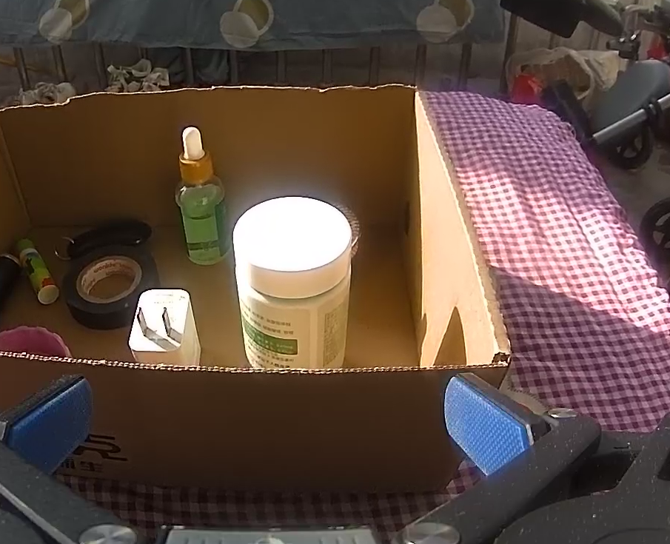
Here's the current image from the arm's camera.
Input: Which is farther from the spot the photo was taken from, pixel column 636, row 53 or pixel column 92, row 55? Answer in JSON.
Output: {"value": "pixel column 92, row 55"}
Input: Which is farther from the spot the photo was taken from, pixel column 554, row 401 or pixel column 317, row 19? Answer in JSON.
Output: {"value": "pixel column 317, row 19"}
Input: Which is farther from the spot the photo was taken from, pixel column 431, row 170 or pixel column 29, row 59? Answer in JSON.
Output: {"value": "pixel column 29, row 59"}
